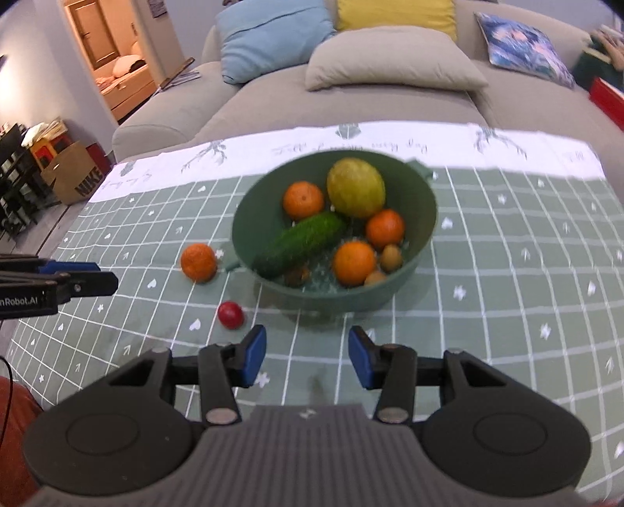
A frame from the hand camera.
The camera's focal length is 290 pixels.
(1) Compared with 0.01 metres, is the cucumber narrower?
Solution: no
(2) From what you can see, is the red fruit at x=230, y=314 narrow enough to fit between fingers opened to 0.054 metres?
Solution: yes
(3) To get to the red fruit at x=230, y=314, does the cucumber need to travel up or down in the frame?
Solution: down
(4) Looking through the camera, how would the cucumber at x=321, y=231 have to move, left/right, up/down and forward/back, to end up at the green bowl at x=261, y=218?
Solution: left: 0.065 metres, up: 0.017 metres and forward: 0.027 metres
